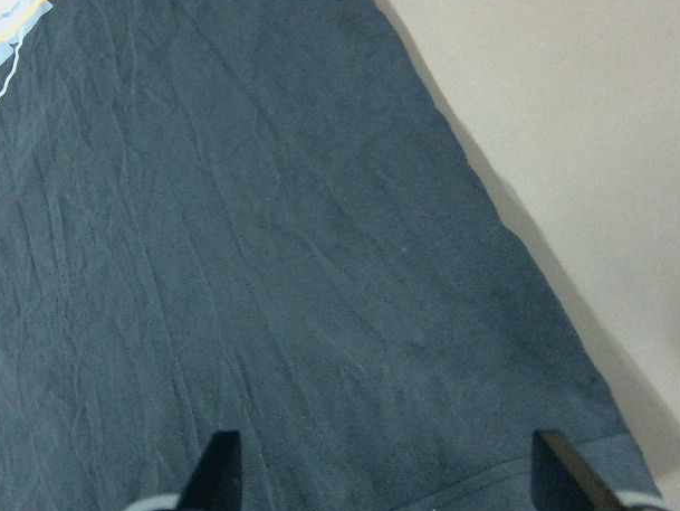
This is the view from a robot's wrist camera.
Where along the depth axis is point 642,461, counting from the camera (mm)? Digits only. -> 176
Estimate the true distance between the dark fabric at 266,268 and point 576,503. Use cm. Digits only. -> 18.9
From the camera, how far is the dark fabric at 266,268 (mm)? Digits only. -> 271
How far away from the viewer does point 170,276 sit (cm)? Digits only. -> 30.4
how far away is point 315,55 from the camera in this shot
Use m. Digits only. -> 0.274
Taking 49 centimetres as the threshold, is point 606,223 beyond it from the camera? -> No.
